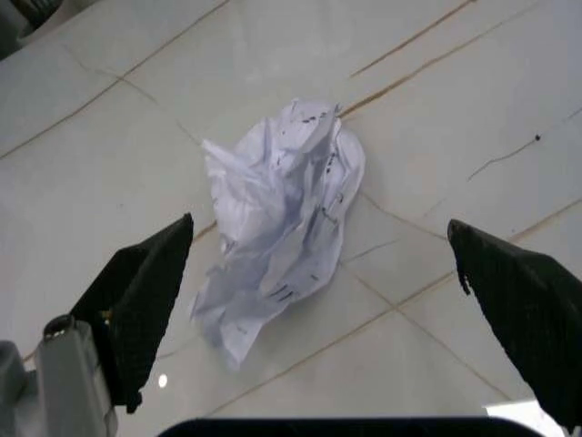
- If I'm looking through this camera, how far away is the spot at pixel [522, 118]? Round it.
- I'd estimate 7 in.
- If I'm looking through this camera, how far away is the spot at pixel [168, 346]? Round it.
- I'd estimate 8 in.
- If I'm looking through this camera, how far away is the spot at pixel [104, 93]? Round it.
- I'd estimate 17 in.
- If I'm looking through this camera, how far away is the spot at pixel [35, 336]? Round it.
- I'd estimate 10 in.
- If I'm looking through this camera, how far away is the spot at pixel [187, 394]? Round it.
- I'd estimate 7 in.
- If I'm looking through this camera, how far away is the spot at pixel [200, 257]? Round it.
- I'd estimate 9 in.
